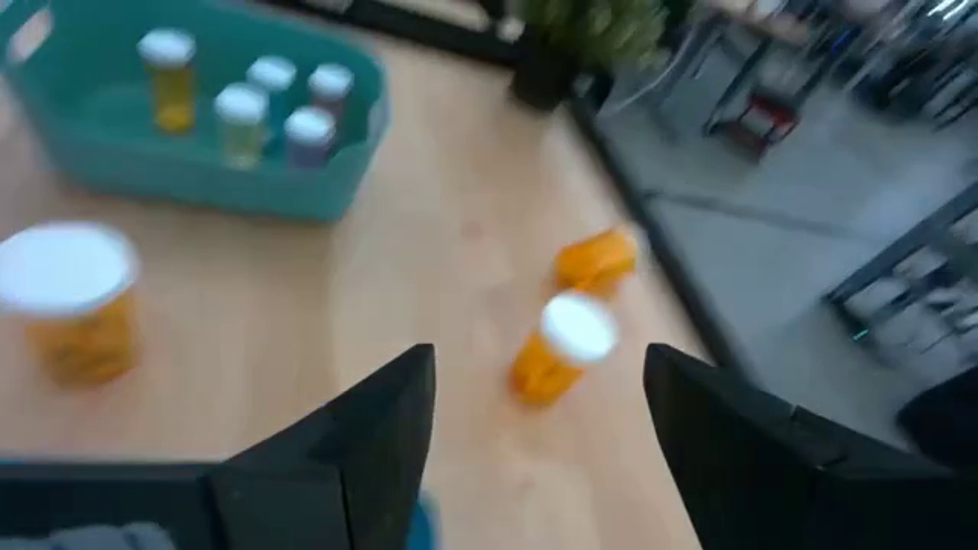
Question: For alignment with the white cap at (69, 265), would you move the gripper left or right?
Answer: Confirmed: left.

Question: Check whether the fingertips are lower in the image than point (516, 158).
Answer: Yep.

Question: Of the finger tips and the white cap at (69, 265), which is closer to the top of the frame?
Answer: The white cap at (69, 265) is closer to the top edge than the finger tips.

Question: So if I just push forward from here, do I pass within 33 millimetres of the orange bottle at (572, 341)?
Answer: Nope

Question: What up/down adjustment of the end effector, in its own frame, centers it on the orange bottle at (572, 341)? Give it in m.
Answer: Shift 0.072 metres down.

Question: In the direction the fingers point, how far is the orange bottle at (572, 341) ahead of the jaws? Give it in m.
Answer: About 0.146 metres.

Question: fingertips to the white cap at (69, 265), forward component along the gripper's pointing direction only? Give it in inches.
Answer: Approximately 3.5 inches.

